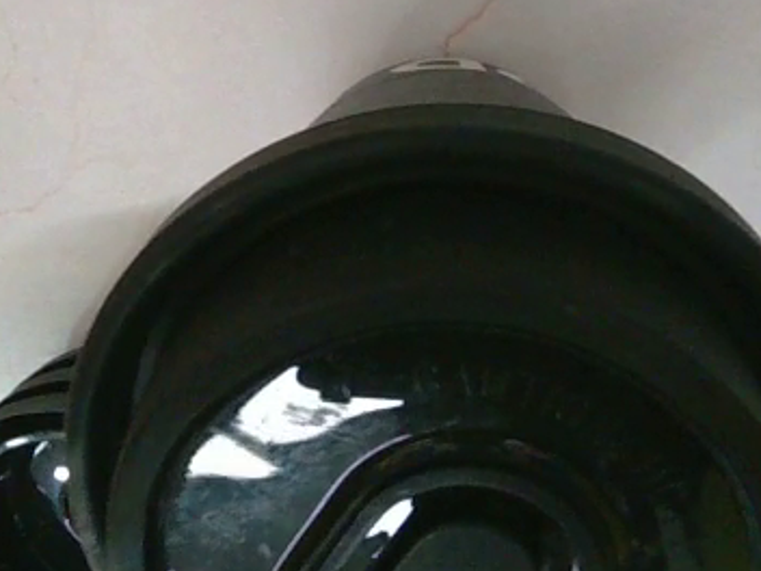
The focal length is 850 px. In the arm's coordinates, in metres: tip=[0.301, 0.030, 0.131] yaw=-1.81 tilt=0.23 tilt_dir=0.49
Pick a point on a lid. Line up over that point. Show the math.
Lid: pixel (452, 412)
Where the gripper would land: (373, 477)
Offset right in the image ≈ 0.009 m
Offset up in the image ≈ 0.014 m
Image right, in the arm's axes = (cos(yaw), sin(yaw)) = (cos(-1.81), sin(-1.81)) = (-0.237, -0.972)
Image up, in the arm's axes = (-sin(yaw), cos(yaw)) = (0.972, -0.237)
Move = offset right × image right + offset up × image up = 0.009 × (-0.237, -0.972) + 0.014 × (0.972, -0.237) = (0.011, -0.012) m
Goal = tip + move = (0.301, 0.030) + (0.011, -0.012) = (0.312, 0.018) m
Length of the move = √(0.011² + (-0.012)²) = 0.016 m
Already lined up (within 0.02 m)? 0.016 < 0.02, so yes
